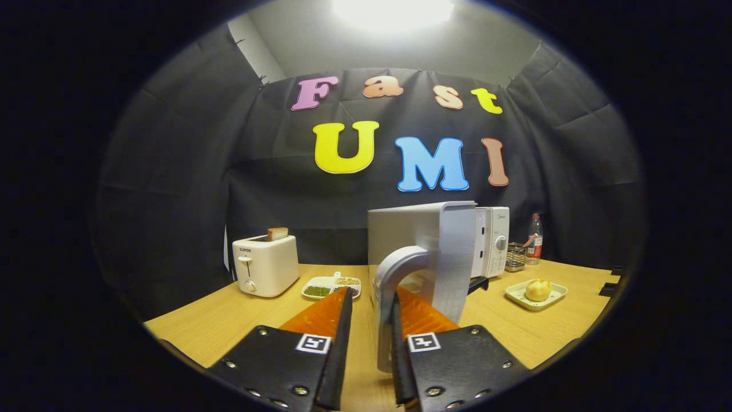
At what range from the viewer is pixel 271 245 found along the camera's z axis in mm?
414

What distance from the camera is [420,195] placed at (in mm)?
792

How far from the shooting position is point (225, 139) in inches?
25.87

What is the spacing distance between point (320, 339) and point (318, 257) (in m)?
0.766

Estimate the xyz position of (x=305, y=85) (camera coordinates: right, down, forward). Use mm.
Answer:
(-411, -917, 850)

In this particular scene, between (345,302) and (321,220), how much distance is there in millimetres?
700

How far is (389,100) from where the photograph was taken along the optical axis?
0.837m

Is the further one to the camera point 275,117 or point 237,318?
point 275,117

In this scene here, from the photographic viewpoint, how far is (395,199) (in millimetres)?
793

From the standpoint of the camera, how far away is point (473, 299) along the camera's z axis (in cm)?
35.2

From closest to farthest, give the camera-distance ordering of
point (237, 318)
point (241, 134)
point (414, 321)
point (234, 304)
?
point (414, 321), point (237, 318), point (234, 304), point (241, 134)

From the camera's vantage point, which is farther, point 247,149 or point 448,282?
point 247,149

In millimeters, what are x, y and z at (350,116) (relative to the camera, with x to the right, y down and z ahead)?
(-101, -563, 827)

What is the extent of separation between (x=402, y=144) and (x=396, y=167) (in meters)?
0.139

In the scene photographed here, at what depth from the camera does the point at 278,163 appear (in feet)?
2.583

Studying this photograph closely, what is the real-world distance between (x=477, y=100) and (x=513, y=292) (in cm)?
120.9

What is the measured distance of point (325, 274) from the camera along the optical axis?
0.600 meters
